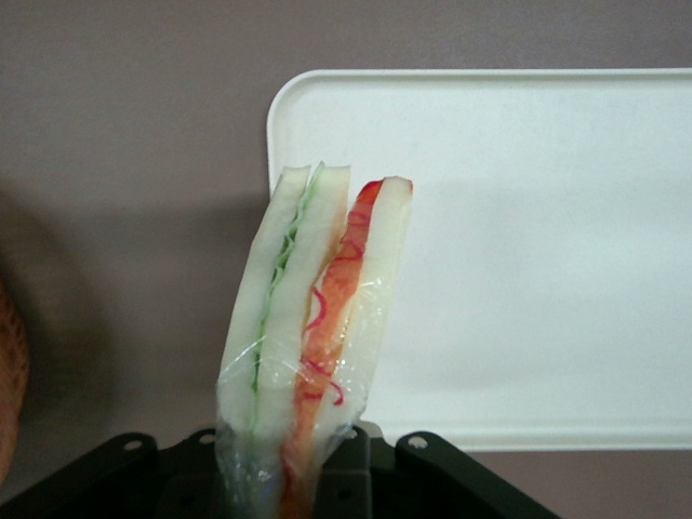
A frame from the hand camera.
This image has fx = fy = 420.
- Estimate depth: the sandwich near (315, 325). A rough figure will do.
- 12 centimeters
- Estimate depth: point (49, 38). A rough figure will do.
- 26 centimeters
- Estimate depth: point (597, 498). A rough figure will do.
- 35 centimeters
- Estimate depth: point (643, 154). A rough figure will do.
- 28 centimeters
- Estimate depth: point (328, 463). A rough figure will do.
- 10 centimeters
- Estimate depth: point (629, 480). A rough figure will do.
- 34 centimeters
